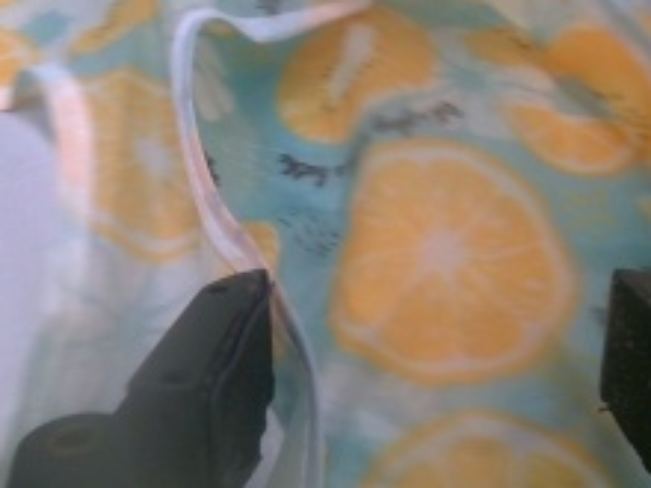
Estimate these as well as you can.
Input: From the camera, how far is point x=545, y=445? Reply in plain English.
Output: Estimated at 8.4 cm.
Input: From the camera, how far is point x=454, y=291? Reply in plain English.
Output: Estimated at 9.8 cm.
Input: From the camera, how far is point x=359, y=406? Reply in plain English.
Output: Estimated at 9.0 cm.
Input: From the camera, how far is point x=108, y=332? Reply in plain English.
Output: Estimated at 10.3 cm.
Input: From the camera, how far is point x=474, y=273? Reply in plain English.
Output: Estimated at 10.0 cm.
